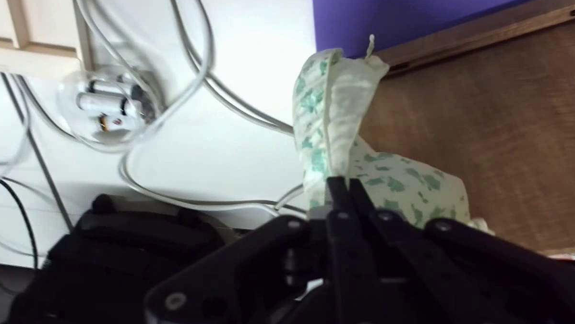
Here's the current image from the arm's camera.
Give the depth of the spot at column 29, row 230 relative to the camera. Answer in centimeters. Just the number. 71.5
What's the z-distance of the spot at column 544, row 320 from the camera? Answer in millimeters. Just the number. 95
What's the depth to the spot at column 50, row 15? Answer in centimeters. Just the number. 47.4
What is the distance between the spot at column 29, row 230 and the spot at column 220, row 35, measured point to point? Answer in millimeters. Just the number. 597
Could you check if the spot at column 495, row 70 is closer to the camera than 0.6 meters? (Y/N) Y.
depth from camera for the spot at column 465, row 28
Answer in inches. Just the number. 15.2
